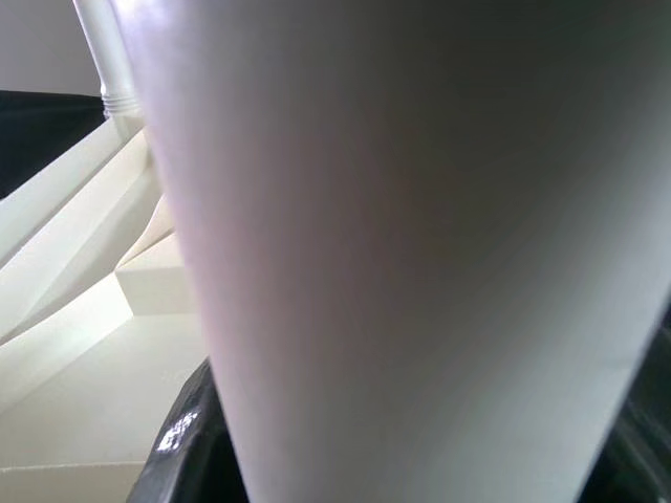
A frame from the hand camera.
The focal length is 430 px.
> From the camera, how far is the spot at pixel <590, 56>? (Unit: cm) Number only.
4.8
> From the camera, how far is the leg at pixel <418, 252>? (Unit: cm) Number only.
5.3
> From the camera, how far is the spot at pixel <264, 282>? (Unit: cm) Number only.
6.0
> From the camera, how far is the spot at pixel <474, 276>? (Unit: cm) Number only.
5.4
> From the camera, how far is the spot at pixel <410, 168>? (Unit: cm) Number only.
5.0
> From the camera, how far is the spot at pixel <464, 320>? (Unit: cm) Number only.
5.6
